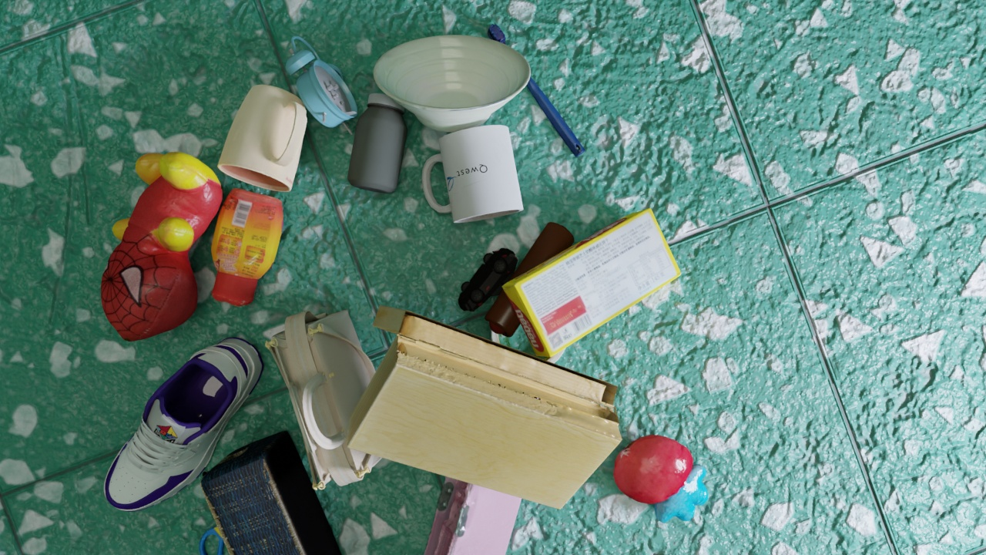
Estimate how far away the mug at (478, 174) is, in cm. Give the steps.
Edge pixels: (422, 184), (516, 167)
Real size ≈ 11.3 cm
Size in pixels = √((516 − 422)² + (184 − 167)²) = 96 px
Focal length ≈ 710 px
Depth = focal length × real size / size in pixels = 710 × 11.3 / 96 = 83.6 cm
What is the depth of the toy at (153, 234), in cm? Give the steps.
Edge pixels: (181, 152), (134, 341)
Real size ≈ 22.0 cm
Size in pixels = √((181 − 134)² + (341 − 152)²) = 195 px
Depth = focal length × real size / size in pixels = 710 × 22.0 / 195 = 80.1 cm
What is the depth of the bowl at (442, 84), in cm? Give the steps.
Edge pixels: (373, 77), (530, 77)
Real size ≈ 18.1 cm
Size in pixels = 530 − 373 = 157 px
Depth = focal length × real size / size in pixels = 710 × 18.1 / 157 = 81.9 cm
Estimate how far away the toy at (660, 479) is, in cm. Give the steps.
Edge pixels: (627, 446), (703, 505)
Real size ≈ 11.6 cm
Size in pixels = √((703 − 627)² + (505 − 446)²) = 96 px
Depth = focal length × real size / size in pixels = 710 × 11.6 / 96 = 85.8 cm
